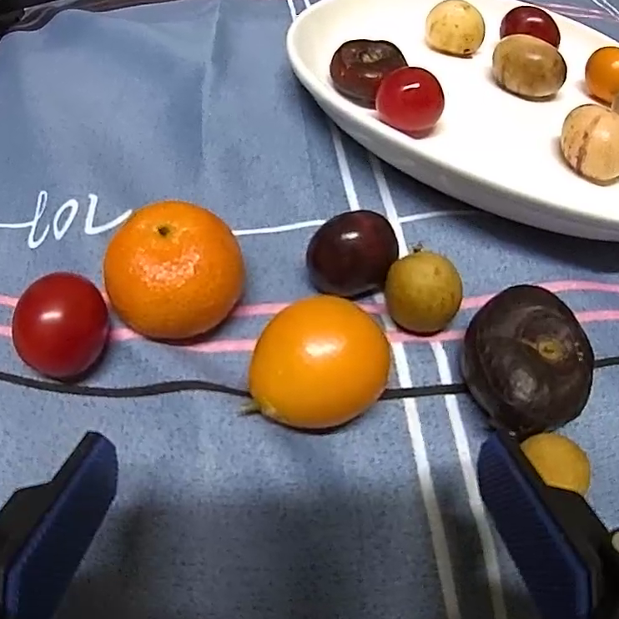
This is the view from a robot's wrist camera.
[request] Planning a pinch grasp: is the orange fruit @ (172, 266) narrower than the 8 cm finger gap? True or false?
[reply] True.
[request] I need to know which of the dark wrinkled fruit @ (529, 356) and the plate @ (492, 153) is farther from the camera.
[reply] The plate.
